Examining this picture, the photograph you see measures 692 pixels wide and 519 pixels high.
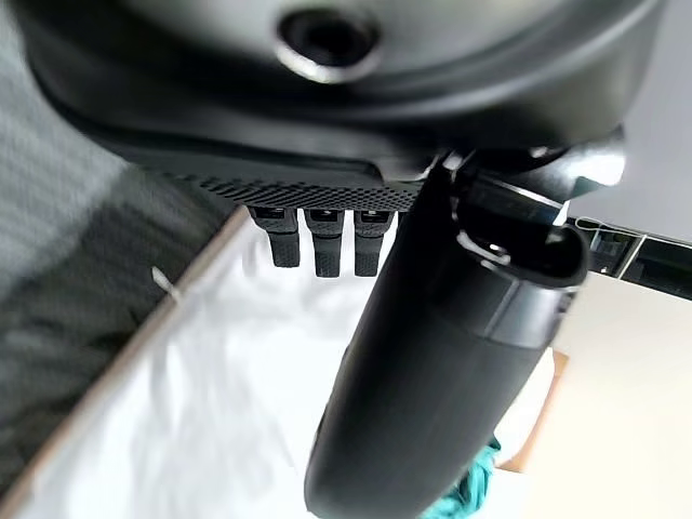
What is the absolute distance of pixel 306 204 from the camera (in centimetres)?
9.7

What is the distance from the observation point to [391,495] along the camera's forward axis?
7.7cm

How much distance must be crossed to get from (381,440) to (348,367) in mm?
17

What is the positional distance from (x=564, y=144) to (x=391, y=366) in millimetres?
53

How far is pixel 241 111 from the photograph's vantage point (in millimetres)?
55

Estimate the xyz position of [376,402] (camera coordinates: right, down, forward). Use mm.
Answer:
(3, 29, 72)

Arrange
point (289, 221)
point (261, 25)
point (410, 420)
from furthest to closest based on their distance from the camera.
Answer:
1. point (289, 221)
2. point (410, 420)
3. point (261, 25)

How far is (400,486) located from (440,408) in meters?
0.024

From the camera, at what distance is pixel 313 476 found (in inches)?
3.50

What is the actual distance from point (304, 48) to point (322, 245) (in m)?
0.114

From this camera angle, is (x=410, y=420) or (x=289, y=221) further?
(x=289, y=221)

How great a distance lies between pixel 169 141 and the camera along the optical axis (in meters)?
0.058

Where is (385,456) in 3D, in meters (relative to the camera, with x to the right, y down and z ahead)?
(0.005, 0.042, 0.074)

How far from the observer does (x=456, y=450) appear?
71 millimetres

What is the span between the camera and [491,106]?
0.053 metres

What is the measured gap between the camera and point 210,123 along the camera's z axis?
56 mm

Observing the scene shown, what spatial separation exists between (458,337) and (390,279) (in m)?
0.018

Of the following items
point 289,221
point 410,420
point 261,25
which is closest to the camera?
point 261,25

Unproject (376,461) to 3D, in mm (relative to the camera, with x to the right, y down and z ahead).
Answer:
(3, 43, 75)

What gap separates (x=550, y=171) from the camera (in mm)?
59

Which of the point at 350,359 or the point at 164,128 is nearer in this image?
the point at 164,128
